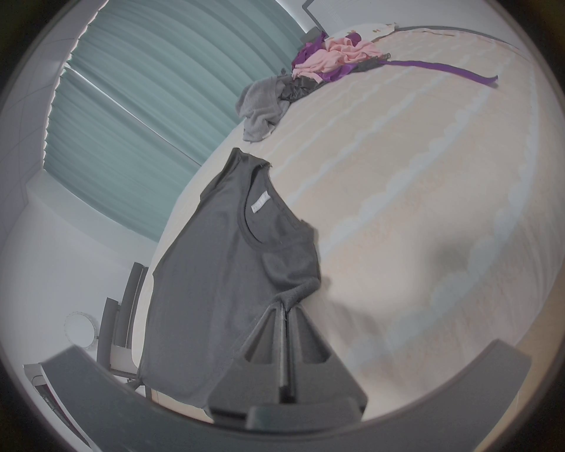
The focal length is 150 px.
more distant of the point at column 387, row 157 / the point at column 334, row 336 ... The point at column 387, row 157.
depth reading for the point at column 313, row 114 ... 25.2 cm.
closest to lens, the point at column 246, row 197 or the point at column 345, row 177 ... The point at column 345, row 177.
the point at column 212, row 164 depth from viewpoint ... 74.9 cm.
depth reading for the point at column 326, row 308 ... 9.4 cm.
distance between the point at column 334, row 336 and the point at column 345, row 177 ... 13.1 cm.
